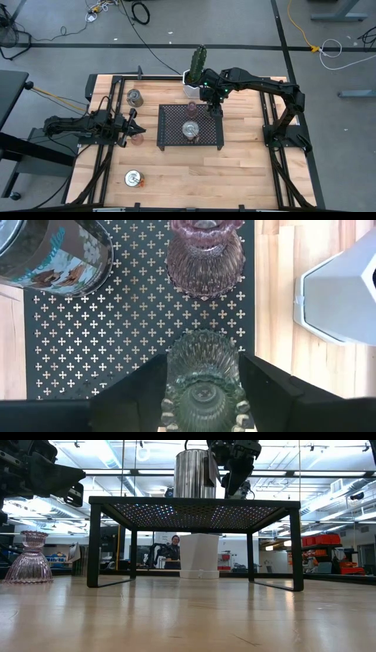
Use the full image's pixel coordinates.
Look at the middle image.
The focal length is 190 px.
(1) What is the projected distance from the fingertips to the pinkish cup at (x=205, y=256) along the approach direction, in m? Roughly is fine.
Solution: approximately 0.03 meters
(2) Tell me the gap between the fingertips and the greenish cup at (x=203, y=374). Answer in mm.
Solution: approximately 22 millimeters
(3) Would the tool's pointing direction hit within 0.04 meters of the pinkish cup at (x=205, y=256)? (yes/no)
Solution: no
